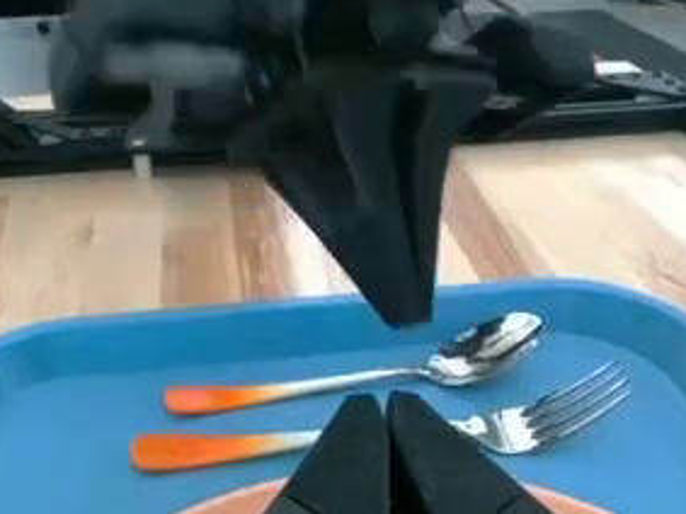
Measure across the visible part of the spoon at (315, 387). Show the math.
Actual span ≈ 15.7 cm
Opposite edges: (195, 414), (538, 338)
Apparent span = √((538 − 195)² + (414 − 338)²) = 351 px
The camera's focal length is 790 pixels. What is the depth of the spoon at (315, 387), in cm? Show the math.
Distance from the camera = focal length × actual span ÷ apparent span = 790 × 15.7 ÷ 351 = 35.3 cm
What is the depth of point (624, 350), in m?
0.368
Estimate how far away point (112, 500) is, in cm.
29.4
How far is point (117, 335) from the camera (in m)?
0.354
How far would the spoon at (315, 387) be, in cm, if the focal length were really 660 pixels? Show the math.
Distance from the camera = focal length × actual span ÷ apparent span = 660 × 15.7 ÷ 351 = 29.5 cm
